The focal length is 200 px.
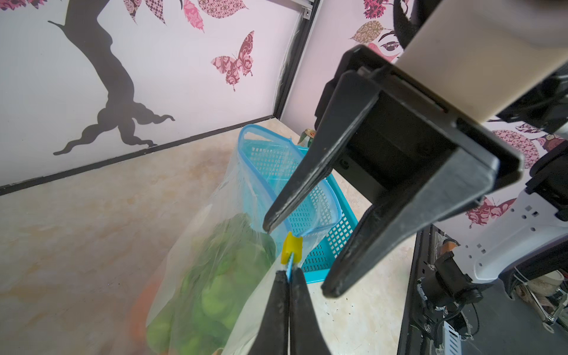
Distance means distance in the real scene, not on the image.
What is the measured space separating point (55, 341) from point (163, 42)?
526 mm

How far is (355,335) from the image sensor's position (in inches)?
15.18

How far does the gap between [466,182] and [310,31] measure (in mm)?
848

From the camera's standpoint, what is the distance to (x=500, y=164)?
9.5 centimetres

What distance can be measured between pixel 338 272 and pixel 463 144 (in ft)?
0.246

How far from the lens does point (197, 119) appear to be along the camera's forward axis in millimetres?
651

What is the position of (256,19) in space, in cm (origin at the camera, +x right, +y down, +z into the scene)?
(-9.8, -43.5, 61.7)

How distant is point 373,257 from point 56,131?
1.967ft

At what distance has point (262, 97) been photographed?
0.853m

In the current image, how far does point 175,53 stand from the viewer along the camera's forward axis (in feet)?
1.622

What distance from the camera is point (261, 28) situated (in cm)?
65.5

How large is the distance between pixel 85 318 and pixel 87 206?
19.4 centimetres

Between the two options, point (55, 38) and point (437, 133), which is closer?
point (437, 133)

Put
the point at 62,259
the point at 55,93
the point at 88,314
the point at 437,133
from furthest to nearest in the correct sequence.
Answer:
the point at 55,93 > the point at 62,259 > the point at 88,314 > the point at 437,133

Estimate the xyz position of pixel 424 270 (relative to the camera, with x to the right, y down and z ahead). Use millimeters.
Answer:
(381, 264, 551)

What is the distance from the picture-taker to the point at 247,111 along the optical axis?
2.676ft

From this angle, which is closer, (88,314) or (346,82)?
(346,82)

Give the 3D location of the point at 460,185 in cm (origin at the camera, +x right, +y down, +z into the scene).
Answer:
(7.0, 0.6, 8.0)

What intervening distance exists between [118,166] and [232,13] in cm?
47.4

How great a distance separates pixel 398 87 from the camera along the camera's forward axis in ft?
0.320

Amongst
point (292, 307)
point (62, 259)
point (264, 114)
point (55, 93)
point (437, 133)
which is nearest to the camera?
point (292, 307)

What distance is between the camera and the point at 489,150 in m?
0.096

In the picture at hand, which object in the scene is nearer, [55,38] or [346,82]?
[346,82]
